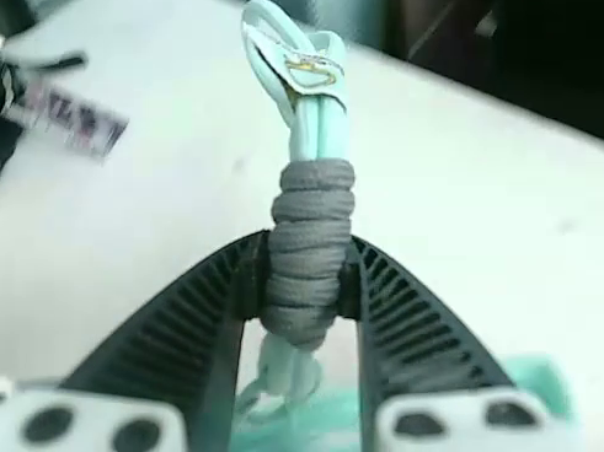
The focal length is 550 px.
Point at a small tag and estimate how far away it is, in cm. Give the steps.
Pixel: (90, 129)
Edges: (20, 97), (115, 142)
Apparent size = sqrt((115 - 20)**2 + (142 - 97)**2) = 105 px
True size ~ 10.2 cm
Distance = focal length * true size / apparent size = 550 * 10.2 / 105 = 53.4 cm
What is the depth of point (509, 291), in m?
0.411
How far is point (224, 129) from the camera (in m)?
0.534
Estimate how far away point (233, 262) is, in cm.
12.4
